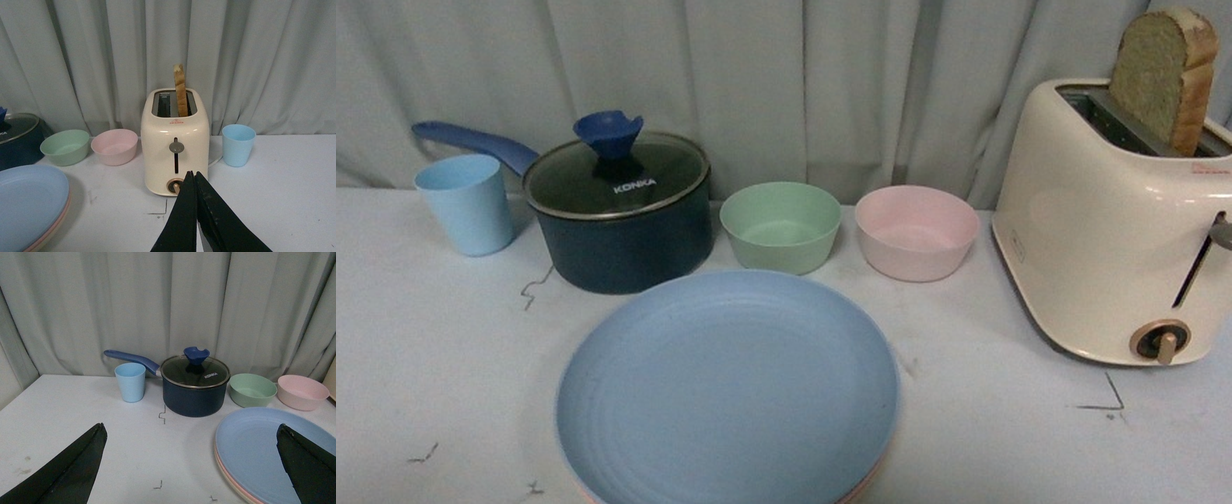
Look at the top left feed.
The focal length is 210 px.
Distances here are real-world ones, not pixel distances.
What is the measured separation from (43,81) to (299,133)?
0.714 metres

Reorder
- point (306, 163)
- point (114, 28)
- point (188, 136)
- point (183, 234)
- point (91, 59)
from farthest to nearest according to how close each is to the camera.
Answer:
point (306, 163) → point (91, 59) → point (114, 28) → point (188, 136) → point (183, 234)

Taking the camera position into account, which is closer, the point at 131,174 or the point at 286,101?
the point at 131,174

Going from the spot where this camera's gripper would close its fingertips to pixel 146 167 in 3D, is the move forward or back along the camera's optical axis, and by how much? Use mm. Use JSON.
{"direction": "forward", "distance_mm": 298}

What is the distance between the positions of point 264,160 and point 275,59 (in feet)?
0.800

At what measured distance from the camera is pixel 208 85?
1.647 feet

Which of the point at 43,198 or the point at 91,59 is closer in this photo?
the point at 43,198

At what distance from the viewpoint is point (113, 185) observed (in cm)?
45.5

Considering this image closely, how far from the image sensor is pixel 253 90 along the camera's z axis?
51.8cm

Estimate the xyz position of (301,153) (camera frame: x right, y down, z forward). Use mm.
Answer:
(349, 64, 541)

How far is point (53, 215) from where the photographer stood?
1.235 feet

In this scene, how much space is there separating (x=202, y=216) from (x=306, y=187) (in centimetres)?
47.1

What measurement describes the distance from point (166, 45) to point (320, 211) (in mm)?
456

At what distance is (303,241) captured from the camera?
340 millimetres

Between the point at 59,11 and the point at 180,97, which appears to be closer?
the point at 180,97

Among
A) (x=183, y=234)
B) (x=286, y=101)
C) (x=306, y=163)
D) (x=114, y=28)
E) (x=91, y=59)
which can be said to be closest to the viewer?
(x=183, y=234)

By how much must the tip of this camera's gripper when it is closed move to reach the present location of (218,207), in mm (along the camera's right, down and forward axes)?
(9, 5, -28)

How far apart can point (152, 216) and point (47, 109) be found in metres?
0.404

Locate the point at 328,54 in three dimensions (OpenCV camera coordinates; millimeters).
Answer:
(363, -168, 469)

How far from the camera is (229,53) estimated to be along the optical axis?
1.587ft

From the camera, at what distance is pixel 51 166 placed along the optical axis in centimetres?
44.6

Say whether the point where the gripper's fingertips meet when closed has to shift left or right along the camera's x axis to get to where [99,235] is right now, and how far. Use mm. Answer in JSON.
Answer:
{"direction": "left", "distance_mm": 126}

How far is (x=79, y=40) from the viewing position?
46.8 cm

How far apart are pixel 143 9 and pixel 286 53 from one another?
1.093 ft

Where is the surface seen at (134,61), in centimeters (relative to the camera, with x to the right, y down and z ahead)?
(-7.7, -15.4, 47.6)

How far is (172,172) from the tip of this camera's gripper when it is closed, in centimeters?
28.3

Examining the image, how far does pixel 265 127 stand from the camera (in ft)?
1.957
